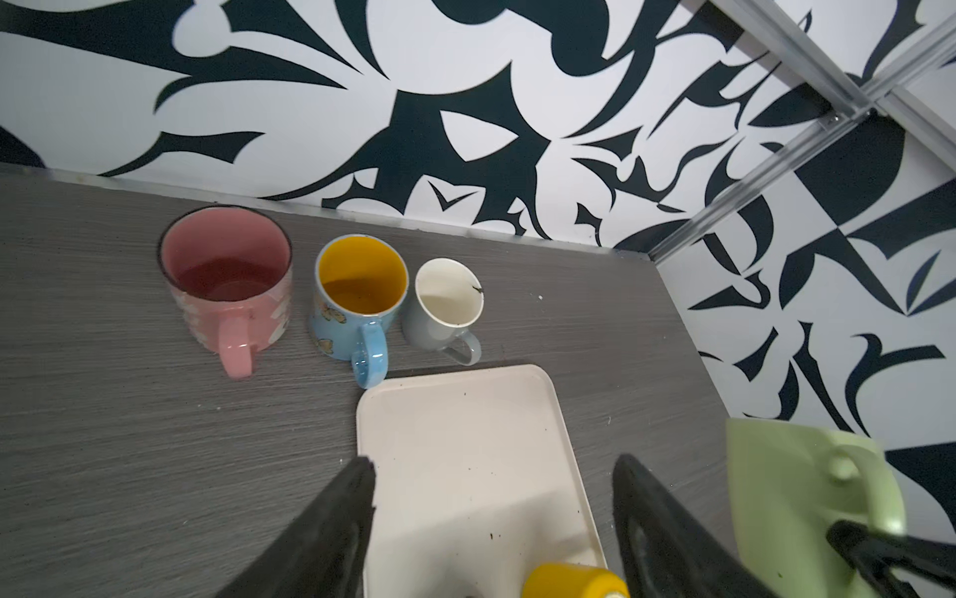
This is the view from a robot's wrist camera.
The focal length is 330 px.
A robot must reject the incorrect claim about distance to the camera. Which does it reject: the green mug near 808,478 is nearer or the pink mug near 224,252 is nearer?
The pink mug is nearer
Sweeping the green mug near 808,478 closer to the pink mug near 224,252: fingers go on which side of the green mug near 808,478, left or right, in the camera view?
Right
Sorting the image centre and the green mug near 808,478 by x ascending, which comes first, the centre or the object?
The centre
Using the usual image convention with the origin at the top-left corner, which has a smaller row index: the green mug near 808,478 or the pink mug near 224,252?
The pink mug
